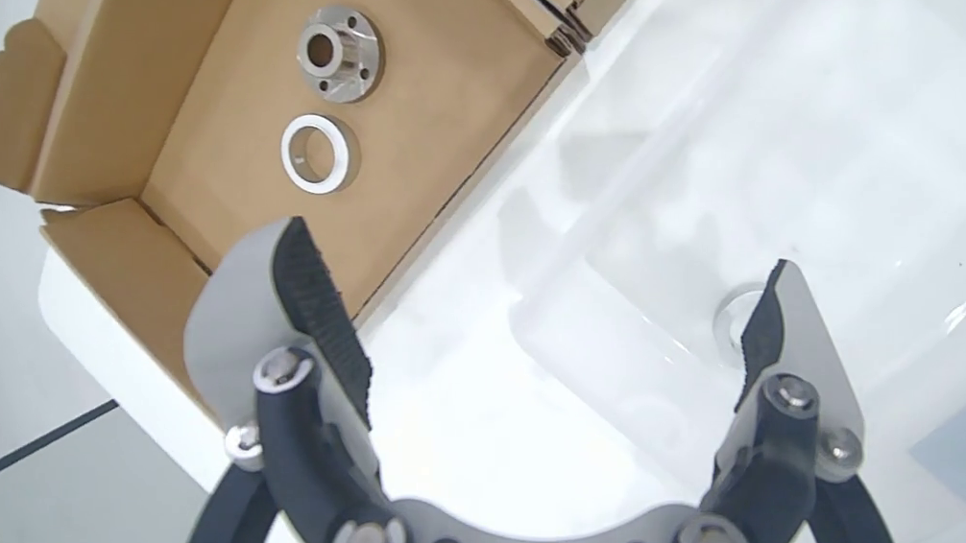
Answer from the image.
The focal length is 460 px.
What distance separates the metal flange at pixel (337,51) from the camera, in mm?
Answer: 253 millimeters.
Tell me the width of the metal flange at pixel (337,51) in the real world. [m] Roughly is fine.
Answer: 0.05 meters.
